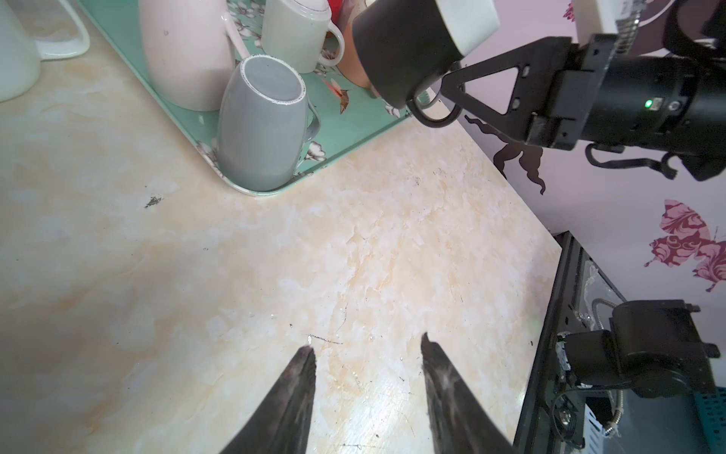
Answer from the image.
Which is true of the white mug seen at [296, 24] compared with the grey mug seen at [263, 133]: it is farther from the camera, or it is closer to the camera?
=> farther
Against the teal tray seen at [351, 125] as a reference, what is the depth of the grey mug seen at [263, 133] relative to the camera? Answer farther or closer.
=> closer
What lateral direction in this image must the grey mug seen at [263, 133] travel to become aligned with the gripper?
=> right
If someone slid the teal tray seen at [351, 125] over to the white mug seen at [296, 24], would it travel up or down in the frame?
=> up
In the frame, is the teal tray seen at [351, 125] left or right of the gripper jaws?
=> left
In this image, should the gripper shift left or right to narrow the gap between itself and the white mug seen at [296, 24]?
=> left
